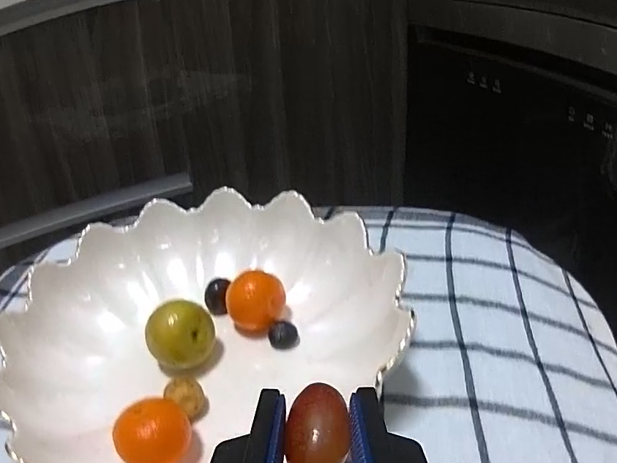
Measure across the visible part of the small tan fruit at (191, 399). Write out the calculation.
Real size ≈ 2.9 cm
Edge pixels: (169, 380), (204, 411)
Size in pixels = √((204 - 169)² + (411 - 380)²) = 47 px
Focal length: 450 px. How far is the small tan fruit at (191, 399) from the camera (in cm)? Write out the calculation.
Depth = focal length × real size / size in pixels = 450 × 2.9 / 47 = 27.8 cm
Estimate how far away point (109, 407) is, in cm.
28.0
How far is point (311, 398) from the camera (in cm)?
12.0
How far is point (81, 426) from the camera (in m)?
0.258
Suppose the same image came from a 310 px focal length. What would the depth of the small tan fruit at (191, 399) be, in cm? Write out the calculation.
Depth = focal length × real size / size in pixels = 310 × 2.9 / 47 = 19.1 cm
